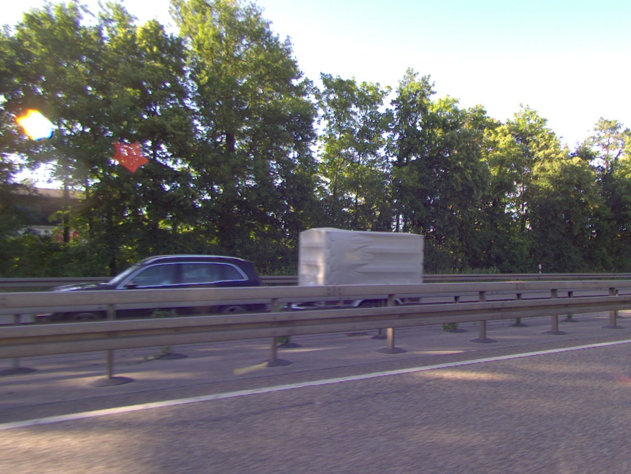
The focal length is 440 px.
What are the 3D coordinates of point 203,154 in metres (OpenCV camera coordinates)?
(-4.89, -3.50, 20.24)

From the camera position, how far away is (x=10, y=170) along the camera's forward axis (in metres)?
19.0

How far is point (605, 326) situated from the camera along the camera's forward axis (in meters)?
9.07

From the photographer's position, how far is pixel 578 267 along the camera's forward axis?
3320cm

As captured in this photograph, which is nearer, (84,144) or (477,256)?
(84,144)

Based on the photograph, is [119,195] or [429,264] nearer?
[429,264]

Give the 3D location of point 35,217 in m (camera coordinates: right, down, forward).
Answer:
(-12.67, -0.82, 21.42)

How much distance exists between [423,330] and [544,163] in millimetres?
27683

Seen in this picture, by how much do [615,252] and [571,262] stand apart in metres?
5.04

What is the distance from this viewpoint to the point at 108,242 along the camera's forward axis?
2063cm

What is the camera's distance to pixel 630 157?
1549 inches

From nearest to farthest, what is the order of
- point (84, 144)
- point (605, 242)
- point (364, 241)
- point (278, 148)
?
point (364, 241) < point (84, 144) < point (278, 148) < point (605, 242)

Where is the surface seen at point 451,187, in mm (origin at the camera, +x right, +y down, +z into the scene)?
(8511, -2951, 27338)

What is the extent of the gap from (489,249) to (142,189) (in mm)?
22784

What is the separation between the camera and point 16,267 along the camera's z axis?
19.2 m

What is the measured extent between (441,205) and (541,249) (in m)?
10.9

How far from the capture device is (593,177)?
120ft

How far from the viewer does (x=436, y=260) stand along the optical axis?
1253cm

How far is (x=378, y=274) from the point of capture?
11503mm

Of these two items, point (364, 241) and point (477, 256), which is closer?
point (364, 241)

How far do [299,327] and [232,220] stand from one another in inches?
674

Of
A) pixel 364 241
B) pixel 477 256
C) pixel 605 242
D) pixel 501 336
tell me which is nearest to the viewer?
pixel 501 336

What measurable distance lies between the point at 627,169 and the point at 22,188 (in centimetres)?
4711
